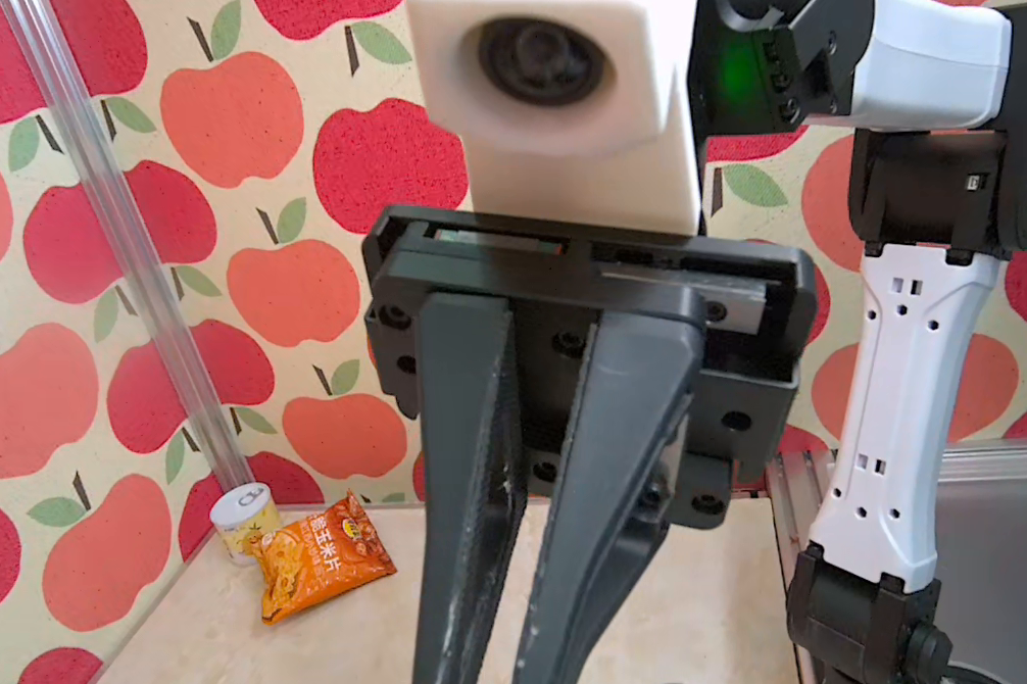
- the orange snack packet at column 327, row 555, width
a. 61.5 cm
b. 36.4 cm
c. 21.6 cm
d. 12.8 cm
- d
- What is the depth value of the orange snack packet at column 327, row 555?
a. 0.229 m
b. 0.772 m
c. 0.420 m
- b
